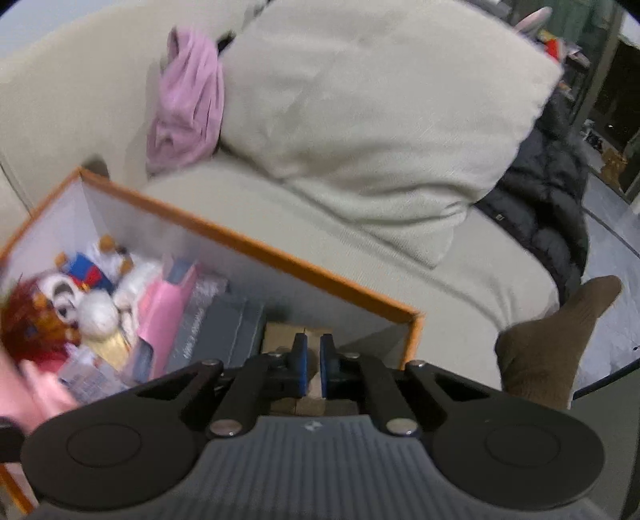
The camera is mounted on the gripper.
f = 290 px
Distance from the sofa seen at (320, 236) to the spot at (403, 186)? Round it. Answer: 10cm.
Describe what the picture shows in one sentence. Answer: A black gripper is held over an open bin of toys and small boxes in front of a beige sofa with a large pillow, a crumpled pink cloth, a brown sock and a dark puffy garment on it.
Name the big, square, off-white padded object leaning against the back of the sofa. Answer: It is a pillow.
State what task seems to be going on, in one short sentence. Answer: The gripper seems to be tidying up, perhaps moving items between the sofa and the open bin.
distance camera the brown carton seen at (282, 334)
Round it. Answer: 19cm.
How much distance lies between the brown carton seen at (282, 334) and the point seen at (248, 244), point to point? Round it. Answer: 6cm.
